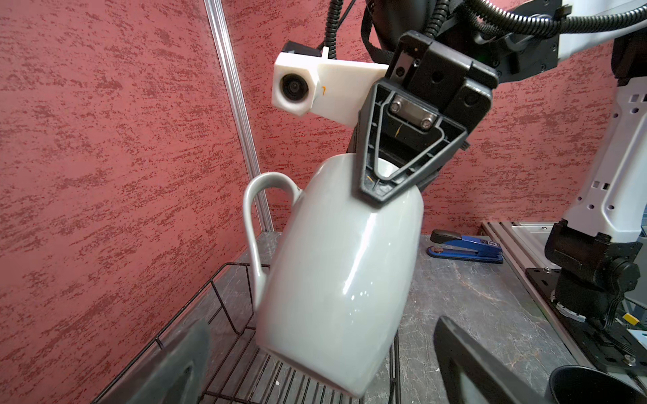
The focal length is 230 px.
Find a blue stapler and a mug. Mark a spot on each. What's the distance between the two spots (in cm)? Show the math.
Blue stapler: pixel (486, 251), depth ≈ 52.6 cm
Mug: pixel (331, 293), depth ≈ 9.3 cm
Offset in the image plane ≈ 38.7 cm
Depth offset = 52.6 − 9.3 = 43.3 cm
Straight-line distance = √(offset in the image plane² + depth offset²) = √(38.7² + 43.3²) = 58.1 cm
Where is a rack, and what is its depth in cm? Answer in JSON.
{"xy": [250, 377], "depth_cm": 37.0}
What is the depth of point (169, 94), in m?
0.527
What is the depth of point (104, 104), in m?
0.404
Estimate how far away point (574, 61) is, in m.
0.504
